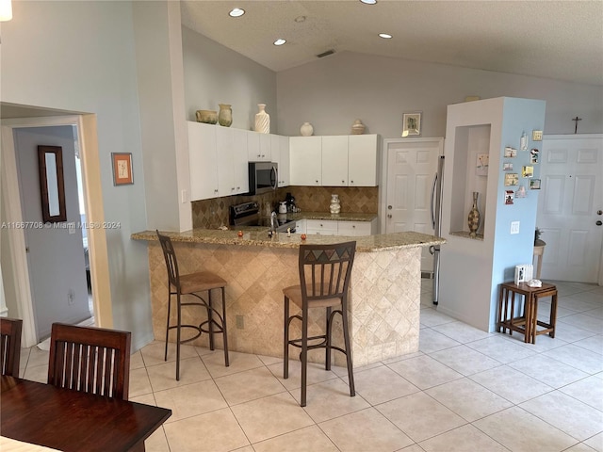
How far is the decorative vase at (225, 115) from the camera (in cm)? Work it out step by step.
Edge pixels: (225, 104), (225, 126)
Actual span ≈ 25.1 cm
Span in pixels = 126 - 104 = 22 px
Focal length ≈ 410 px
Distance from the camera = focal length * actual span / span in pixels = 410 * 25.1 / 22 = 467.8 cm
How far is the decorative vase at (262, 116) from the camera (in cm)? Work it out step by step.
Edge pixels: (262, 103), (262, 133)
Actual span ≈ 39.5 cm
Span in pixels = 133 - 103 = 30 px
Distance from the camera = focal length * actual span / span in pixels = 410 * 39.5 / 30 = 539.8 cm
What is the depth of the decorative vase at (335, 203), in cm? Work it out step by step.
Edge pixels: (335, 194), (334, 214)
Actual span ≈ 31.9 cm
Span in pixels = sqrt((335 - 334)^2 + (214 - 194)^2) = 20 px
Distance from the camera = focal length * actual span / span in pixels = 410 * 31.9 / 20 = 654.0 cm
